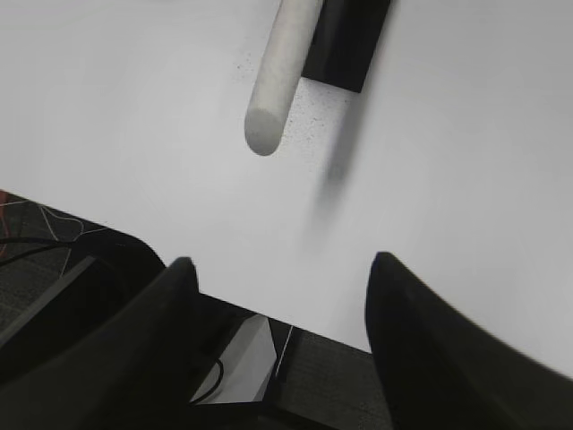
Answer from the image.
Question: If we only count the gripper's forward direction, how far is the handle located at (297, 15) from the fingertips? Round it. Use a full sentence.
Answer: Along where the gripper points, the separation between its tips and the handle located at (297, 15) is 11 cm.

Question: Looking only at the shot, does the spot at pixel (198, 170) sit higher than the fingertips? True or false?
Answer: True.

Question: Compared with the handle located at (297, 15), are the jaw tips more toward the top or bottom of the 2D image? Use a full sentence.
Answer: The jaw tips are closer to the bottom edge than the handle located at (297, 15).

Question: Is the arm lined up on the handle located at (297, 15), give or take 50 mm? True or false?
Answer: False.

